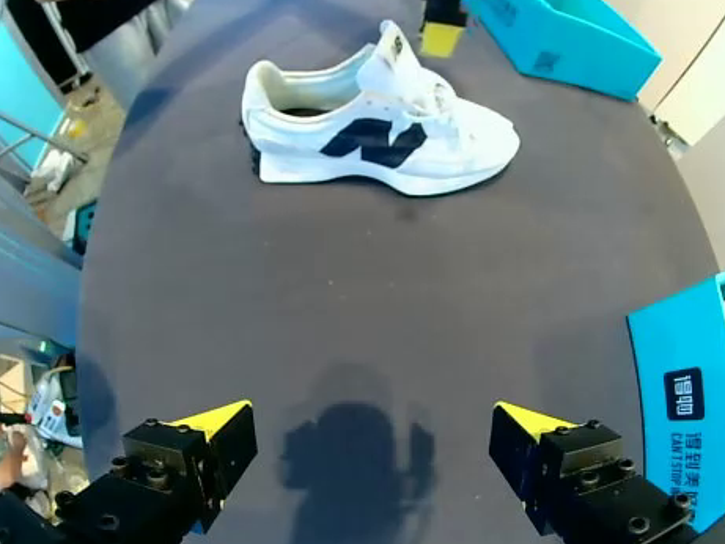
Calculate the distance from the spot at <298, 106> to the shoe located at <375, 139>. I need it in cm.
They're about 10.8 cm apart.
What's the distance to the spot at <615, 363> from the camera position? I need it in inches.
11.0 in.
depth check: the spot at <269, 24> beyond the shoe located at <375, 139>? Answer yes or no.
Yes.
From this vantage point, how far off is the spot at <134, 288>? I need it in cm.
Roughly 29.9 cm from the viewpoint.
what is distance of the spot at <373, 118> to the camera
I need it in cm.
26.3 cm, roughly.
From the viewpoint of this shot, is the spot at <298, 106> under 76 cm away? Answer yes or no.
Yes.
